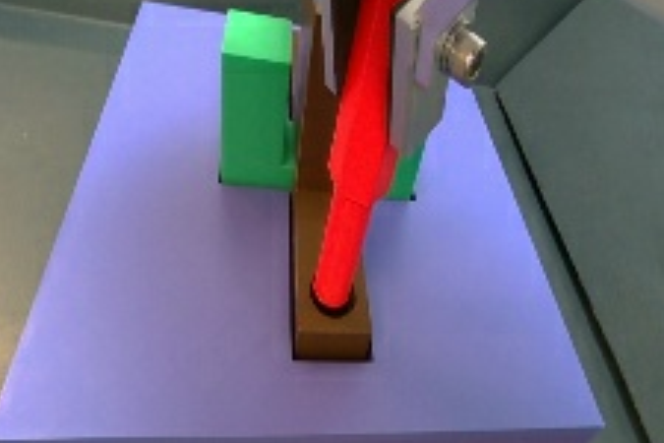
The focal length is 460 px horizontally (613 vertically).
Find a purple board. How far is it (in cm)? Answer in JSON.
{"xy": [151, 370], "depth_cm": 16.8}
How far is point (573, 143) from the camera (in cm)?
36.1
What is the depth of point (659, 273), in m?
0.28
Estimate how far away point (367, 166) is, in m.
0.16
